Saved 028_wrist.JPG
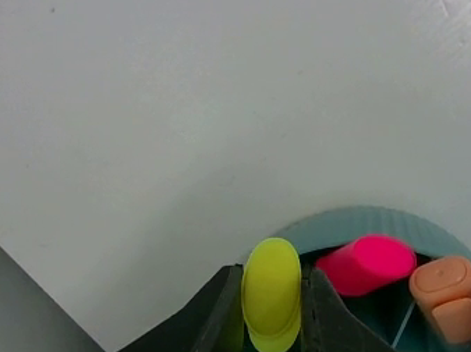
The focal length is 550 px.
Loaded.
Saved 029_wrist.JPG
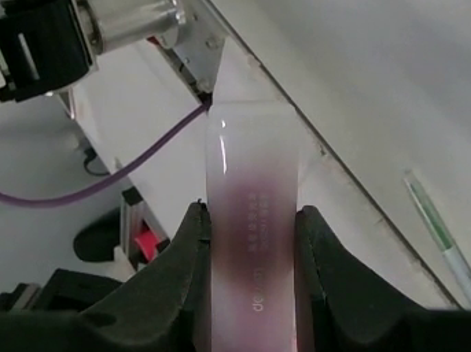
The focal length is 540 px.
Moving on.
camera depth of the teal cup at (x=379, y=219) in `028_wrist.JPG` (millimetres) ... 257
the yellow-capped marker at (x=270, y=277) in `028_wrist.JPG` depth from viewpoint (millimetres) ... 145
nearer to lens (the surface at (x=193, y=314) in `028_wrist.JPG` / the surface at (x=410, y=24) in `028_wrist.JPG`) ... surface at (x=193, y=314) in `028_wrist.JPG`
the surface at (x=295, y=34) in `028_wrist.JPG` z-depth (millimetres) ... 289
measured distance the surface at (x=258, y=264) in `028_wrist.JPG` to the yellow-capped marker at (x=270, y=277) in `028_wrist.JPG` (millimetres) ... 6
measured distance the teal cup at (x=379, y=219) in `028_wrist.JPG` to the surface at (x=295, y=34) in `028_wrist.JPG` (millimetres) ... 107
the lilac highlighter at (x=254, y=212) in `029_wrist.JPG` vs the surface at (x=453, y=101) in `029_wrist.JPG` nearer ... lilac highlighter at (x=254, y=212) in `029_wrist.JPG`
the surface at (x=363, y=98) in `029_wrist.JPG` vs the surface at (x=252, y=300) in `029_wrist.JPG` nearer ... surface at (x=252, y=300) in `029_wrist.JPG`
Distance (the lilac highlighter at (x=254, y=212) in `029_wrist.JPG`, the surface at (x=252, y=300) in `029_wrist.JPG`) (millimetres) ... 26
